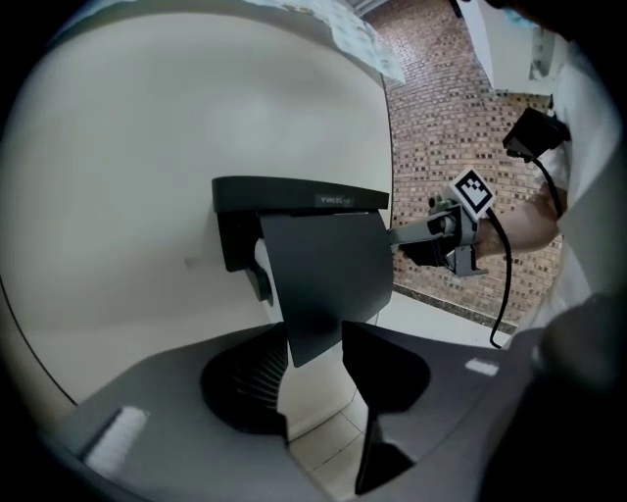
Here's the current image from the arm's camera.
Is the distance from the camera to the spot at (293, 169) smaller than the distance from the camera to the spot at (200, 308)? Write 1 for yes and 0 for no.
0
Now determine: the spot at (427, 318) or the spot at (263, 222), which is farther from the camera?
spot at (427, 318)
Identify whichever of the spot at (215, 295) and the spot at (400, 198) lies farther from the camera.
spot at (400, 198)
What depth would a depth sensor at the camera report for the spot at (442, 218)? (Unit: cm)
16.6
Please compute the straight-line distance between the spot at (400, 198) and the spot at (442, 218). (Unit: cm)
180.8
